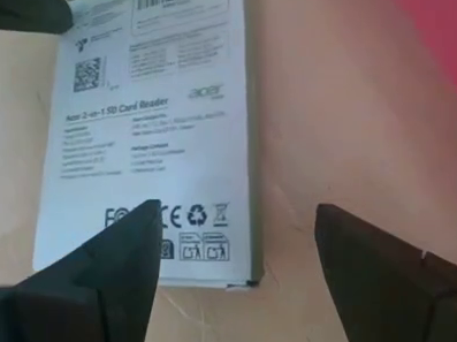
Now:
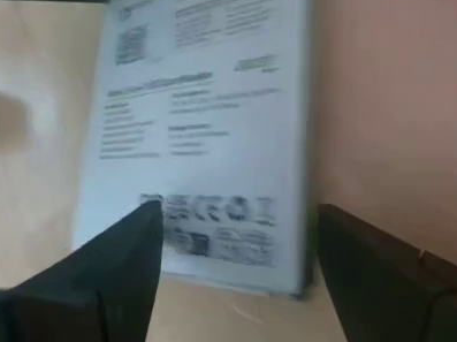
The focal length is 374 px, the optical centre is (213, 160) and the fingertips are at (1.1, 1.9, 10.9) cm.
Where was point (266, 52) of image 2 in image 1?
[215, 82]
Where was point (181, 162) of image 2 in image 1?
[142, 178]
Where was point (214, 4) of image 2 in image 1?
[168, 40]
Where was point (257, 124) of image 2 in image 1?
[210, 144]
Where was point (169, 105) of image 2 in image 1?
[129, 128]
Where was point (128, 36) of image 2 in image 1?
[85, 65]
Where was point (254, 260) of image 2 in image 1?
[215, 257]
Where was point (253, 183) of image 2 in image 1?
[210, 192]
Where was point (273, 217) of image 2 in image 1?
[229, 219]
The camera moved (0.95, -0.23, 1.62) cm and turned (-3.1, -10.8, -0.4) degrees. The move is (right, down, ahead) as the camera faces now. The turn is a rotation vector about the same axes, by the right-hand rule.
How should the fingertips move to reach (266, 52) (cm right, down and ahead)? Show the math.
Same point in image 1: (215, 82)
Lens distortion: small
With the camera's turn undone = (215, 82) rotated by (3.1, 10.8, 0.4) degrees = (288, 59)
Parallax in x = 288 - 266 = 22 px
Pixels from centre = 288 - 213 = 75 px
Depth = (focal length × move right - pixels from centre × move ahead) / parallax = (374 × 0.95 - 75 × 1.62) / 22 = (355.3 - 121.5) / 22 = 233.8 / 22 = 10.6 cm
Right of the camera = (x - centre x) × depth / focal length = (266 - 213) × 10.6 / 374 = 1.5 cm
Down from the camera = (y - centre y) × depth / focal length = (52 - 160) × 10.6 / 374 = -3.1 cm
Offset = (right, down, depth) - fingertips = (1.5, -3.1, 10.6) - (1.1, 1.9, 10.9) = (0.4, -5.0, -0.3) cm
Would closing now pinch that exact spot? no
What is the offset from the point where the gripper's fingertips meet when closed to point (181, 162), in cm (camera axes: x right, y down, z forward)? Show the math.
Same point in image 1: (142, 178)
Lens distortion: small
With the camera's turn undone = (142, 178) rotated by (3.1, 10.8, 0.4) degrees = (213, 157)
Parallax in x = 213 - 181 = 32 px
Pixels from centre = 213 - 213 = 0 px
Depth = (focal length × move right - pixels from centre × move ahead) / parallax = (374 × 0.95 - 0 × 1.62) / 32 = (355.3 - 0) / 32 = 355.3 / 32 = 11.1 cm
Right of the camera = (x - centre x) × depth / focal length = (181 - 213) × 11.1 / 374 = -0.9 cm
Down from the camera = (y - centre y) × depth / focal length = (162 - 160) × 11.1 / 374 = 0.1 cm
Offset = (right, down, depth) - fingertips = (-0.9, 0.1, 11.1) - (1.1, 1.9, 10.9) = (-2.0, -1.8, 0.2) cm
Would closing now pinch that exact spot? maybe
